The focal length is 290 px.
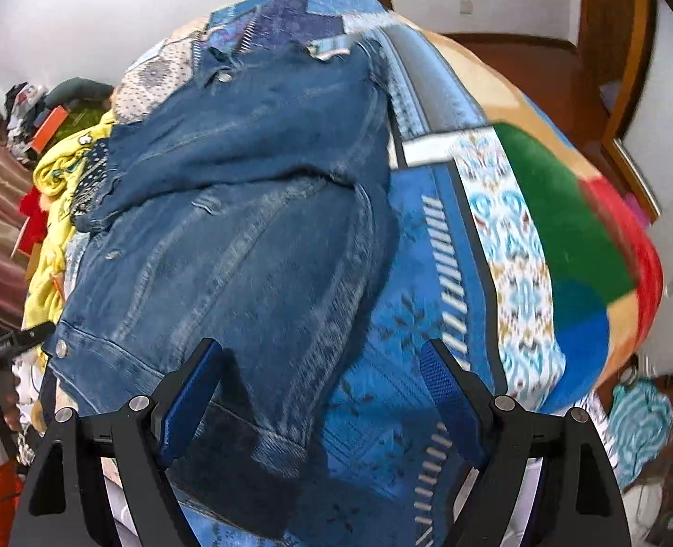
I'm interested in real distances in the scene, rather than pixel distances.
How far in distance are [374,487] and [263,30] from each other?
714mm

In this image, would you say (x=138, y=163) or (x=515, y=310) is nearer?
(x=515, y=310)

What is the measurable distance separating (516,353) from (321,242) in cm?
11.9

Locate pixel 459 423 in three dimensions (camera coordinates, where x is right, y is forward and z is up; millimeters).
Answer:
(38, 75, -46)

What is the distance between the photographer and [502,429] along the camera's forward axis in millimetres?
61

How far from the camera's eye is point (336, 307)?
13.1 centimetres

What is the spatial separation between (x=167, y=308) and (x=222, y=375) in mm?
63

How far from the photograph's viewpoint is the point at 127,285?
0.533 feet

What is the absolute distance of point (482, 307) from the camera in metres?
0.136

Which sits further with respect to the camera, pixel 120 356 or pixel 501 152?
pixel 501 152

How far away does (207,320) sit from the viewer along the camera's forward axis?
0.137 m

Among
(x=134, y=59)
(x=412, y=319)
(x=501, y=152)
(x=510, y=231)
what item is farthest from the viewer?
(x=134, y=59)

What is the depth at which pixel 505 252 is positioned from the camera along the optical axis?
0.492 feet

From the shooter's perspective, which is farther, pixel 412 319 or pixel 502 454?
pixel 412 319

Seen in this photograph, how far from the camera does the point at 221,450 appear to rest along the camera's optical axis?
0.095 m

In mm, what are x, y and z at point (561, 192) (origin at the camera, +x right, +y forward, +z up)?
(168, 161, 58)

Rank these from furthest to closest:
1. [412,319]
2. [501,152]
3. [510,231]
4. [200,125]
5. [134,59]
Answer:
[134,59] > [200,125] > [501,152] > [510,231] > [412,319]

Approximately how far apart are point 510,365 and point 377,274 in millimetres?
84

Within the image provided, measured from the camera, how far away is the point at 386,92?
23.8cm

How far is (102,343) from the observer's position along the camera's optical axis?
0.453 ft

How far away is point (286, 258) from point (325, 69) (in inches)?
11.86

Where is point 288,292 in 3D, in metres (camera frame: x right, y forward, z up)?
(-0.023, 0.139, -0.009)
